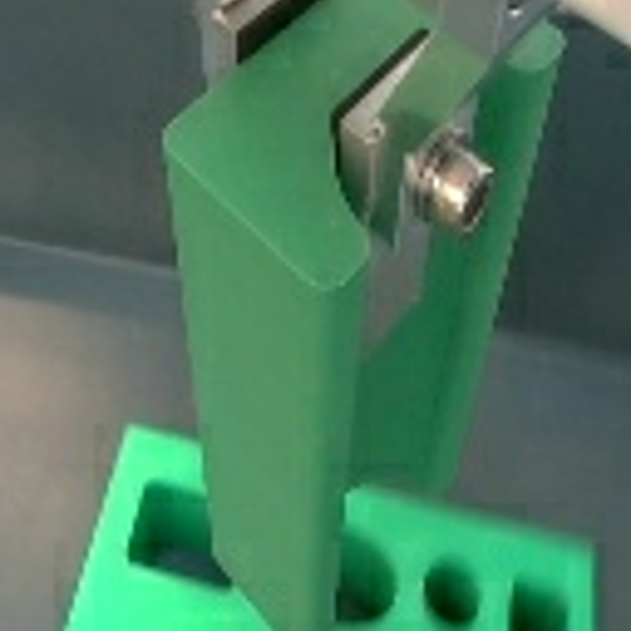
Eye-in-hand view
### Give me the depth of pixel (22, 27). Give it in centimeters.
42.5

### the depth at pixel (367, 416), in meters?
0.175

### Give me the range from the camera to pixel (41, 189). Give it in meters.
0.479

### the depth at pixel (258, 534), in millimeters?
158

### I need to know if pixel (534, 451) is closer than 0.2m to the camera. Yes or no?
No

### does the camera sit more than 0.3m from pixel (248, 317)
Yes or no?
No

